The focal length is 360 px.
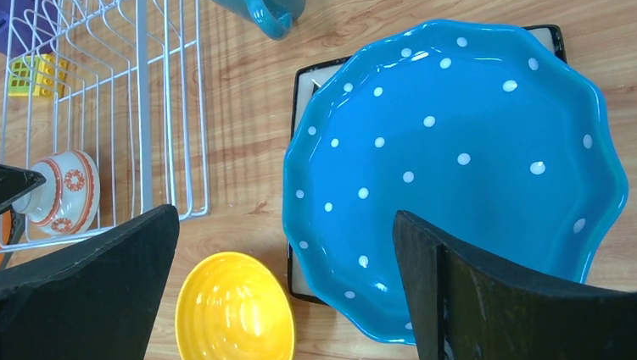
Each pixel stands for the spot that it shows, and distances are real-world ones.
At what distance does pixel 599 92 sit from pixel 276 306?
0.269 metres

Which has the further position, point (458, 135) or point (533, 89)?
point (458, 135)

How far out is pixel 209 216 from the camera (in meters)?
0.392

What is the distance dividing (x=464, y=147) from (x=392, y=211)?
58 mm

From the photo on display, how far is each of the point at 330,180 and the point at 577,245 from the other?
5.86 inches

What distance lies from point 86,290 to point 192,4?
1.455 ft

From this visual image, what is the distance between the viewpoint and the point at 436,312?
0.104m

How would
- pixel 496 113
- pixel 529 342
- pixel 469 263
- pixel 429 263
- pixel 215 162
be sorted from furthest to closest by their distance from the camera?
pixel 215 162, pixel 496 113, pixel 429 263, pixel 469 263, pixel 529 342

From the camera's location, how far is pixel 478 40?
0.219 metres

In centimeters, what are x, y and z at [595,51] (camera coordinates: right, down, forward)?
(19.7, -9.2, 26.6)

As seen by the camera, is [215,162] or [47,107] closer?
[215,162]

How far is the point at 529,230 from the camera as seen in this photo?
0.193 m

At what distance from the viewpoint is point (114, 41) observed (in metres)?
0.496

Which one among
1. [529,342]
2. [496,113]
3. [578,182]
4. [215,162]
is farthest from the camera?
[215,162]

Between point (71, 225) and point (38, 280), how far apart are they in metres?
0.423

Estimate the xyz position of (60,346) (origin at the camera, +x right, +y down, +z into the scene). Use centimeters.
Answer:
(-5.5, 3.6, 7.5)

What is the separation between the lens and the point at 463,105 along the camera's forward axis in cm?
22.5

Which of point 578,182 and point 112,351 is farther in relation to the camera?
point 578,182

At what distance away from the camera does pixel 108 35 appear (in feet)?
1.650

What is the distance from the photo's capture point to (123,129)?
18.38 inches

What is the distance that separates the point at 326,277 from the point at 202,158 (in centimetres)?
22.6

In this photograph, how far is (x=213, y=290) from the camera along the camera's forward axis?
1.113 ft

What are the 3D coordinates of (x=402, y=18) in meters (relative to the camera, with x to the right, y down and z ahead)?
(0.075, -0.146, 0.327)
